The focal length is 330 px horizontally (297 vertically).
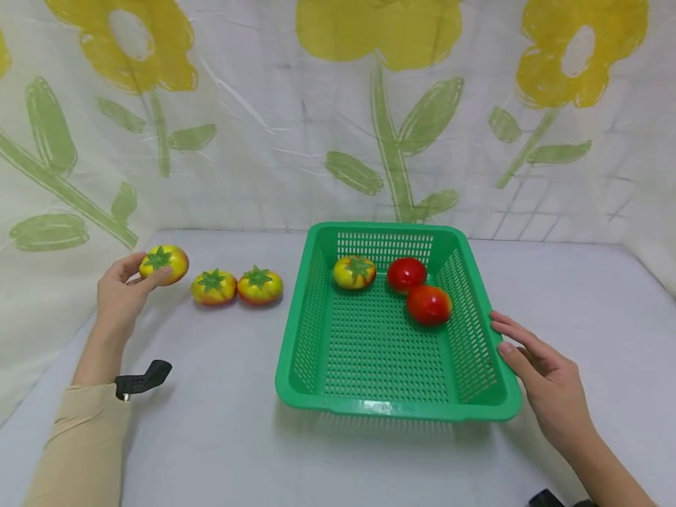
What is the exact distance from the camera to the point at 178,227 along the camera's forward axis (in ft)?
2.392

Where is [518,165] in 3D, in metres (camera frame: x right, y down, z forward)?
(0.309, -0.168, 0.574)

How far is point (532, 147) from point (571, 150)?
0.201 ft

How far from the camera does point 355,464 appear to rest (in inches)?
15.44

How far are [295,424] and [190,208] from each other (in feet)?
1.629

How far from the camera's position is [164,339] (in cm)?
52.7

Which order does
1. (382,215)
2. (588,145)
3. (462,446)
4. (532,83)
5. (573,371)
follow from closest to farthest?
1. (573,371)
2. (462,446)
3. (532,83)
4. (588,145)
5. (382,215)

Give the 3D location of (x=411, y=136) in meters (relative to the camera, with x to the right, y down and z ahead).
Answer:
(0.120, -0.212, 0.546)

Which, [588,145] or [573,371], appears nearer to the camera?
[573,371]

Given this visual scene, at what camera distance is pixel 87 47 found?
45.9cm

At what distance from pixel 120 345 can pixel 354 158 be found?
1.543 ft

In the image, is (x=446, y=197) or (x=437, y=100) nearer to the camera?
(x=437, y=100)

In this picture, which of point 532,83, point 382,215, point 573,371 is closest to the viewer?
point 573,371

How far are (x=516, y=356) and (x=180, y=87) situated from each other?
613 millimetres

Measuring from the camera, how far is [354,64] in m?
0.475

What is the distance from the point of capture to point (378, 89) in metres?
0.498

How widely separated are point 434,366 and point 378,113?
0.437 meters

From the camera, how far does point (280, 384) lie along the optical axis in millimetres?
364

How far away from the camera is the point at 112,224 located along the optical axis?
1.949 ft

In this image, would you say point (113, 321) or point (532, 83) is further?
point (532, 83)

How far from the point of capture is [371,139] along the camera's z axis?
22.00 inches

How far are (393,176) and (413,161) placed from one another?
0.044 meters

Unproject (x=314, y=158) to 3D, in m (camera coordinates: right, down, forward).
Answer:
(-0.042, -0.187, 0.587)
